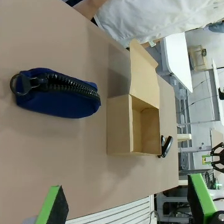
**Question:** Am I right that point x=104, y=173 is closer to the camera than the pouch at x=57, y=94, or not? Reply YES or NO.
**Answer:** NO

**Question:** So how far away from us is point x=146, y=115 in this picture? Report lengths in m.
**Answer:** Roughly 0.915m.

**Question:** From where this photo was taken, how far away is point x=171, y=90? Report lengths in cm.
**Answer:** I'd estimate 130.5cm.

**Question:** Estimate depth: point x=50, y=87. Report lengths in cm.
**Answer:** 42.5cm or so.

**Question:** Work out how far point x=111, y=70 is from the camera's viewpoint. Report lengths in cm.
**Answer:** That's 78.3cm.

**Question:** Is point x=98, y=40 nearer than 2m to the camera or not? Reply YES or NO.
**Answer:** YES

